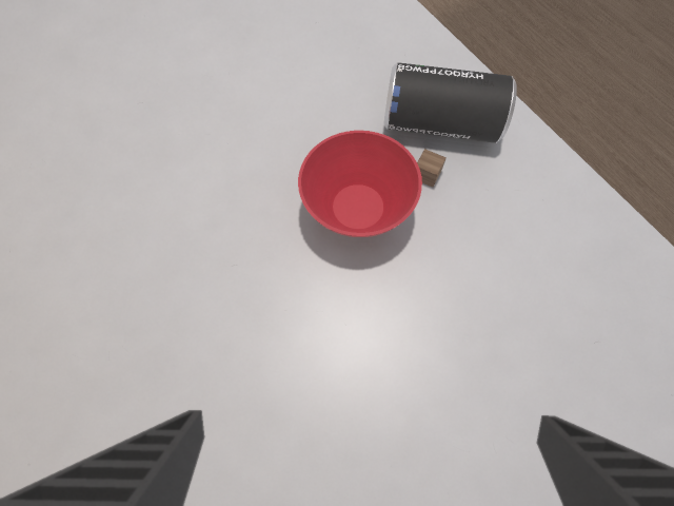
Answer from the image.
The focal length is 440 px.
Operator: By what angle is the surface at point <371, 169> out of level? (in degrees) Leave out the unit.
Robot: 55
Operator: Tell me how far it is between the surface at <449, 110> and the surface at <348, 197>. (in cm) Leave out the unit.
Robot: 12.9
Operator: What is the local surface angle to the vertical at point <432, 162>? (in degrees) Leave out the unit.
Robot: 90
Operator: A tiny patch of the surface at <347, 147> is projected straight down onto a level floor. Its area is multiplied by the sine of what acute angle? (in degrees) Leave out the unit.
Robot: 26
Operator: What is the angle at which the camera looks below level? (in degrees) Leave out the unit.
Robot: 66
